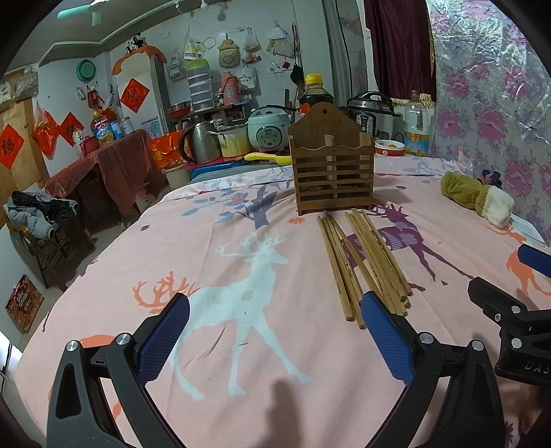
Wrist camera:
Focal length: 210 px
At what distance from the camera does the oil bottle at (417, 127) appear? Measure in centimeters. Return JSON. Answer: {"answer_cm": 60.6}
the depth at the chopsticks at (362, 262)? Measure in centimeters. Return JSON. Answer: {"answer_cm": 23.8}
Compute the depth of the dark sauce bottle at (315, 93) in camera coordinates. Measure in centimeters. Return JSON. Answer: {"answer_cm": 35.1}
For the surface at (230, 268) and the rice cooker at (270, 129), which is farther from the camera? Return JSON. Answer: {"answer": "rice cooker at (270, 129)"}
What is the true 3D distance from the dark sauce bottle at (315, 93) to the chopsticks at (362, 262)? Measure in centimeters. Return JSON. Answer: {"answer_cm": 33.6}
